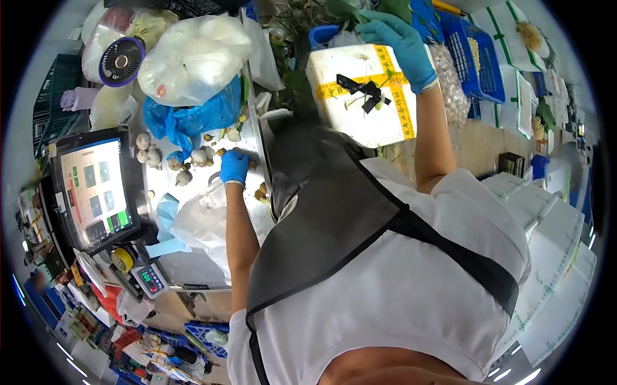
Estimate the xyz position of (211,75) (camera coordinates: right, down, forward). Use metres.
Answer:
(-0.212, -0.262, 0.358)

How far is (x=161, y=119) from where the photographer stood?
0.464 metres

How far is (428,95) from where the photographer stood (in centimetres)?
25.0

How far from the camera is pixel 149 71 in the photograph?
1.031ft

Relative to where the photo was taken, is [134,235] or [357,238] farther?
[134,235]

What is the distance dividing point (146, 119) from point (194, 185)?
0.972ft

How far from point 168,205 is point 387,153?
4.934ft

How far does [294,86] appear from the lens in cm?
110.4

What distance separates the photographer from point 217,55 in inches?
13.39

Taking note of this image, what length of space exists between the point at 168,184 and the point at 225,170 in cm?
30.9

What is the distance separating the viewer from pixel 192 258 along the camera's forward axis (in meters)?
0.744

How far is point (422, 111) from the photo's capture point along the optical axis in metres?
0.280

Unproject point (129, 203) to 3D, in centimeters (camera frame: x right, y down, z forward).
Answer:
(-68.2, 5.0, 54.5)

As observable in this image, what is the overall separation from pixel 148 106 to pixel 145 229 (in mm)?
506

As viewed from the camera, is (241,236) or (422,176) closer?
(422,176)

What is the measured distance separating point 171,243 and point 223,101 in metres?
0.582

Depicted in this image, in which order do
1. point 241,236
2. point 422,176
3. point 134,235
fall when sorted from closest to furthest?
point 422,176
point 241,236
point 134,235

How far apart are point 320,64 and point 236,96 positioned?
0.370 meters

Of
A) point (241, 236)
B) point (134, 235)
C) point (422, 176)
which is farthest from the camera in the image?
point (134, 235)

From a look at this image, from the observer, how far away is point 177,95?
389 mm

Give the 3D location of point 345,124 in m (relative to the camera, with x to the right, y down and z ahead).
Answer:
(0.157, -0.257, 0.731)

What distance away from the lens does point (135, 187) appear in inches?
22.09
